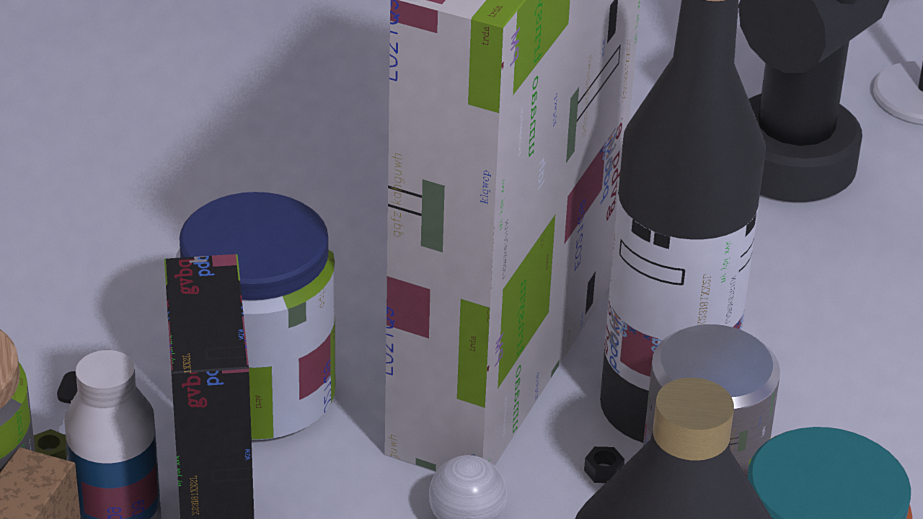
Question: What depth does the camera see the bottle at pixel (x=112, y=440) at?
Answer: 4.0 feet

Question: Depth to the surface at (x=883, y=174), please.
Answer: 5.1 feet

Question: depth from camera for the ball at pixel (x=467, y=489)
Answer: 4.1 feet

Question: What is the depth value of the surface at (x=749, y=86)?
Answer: 5.4 feet

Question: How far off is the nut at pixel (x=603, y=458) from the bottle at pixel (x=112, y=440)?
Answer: 0.9 feet

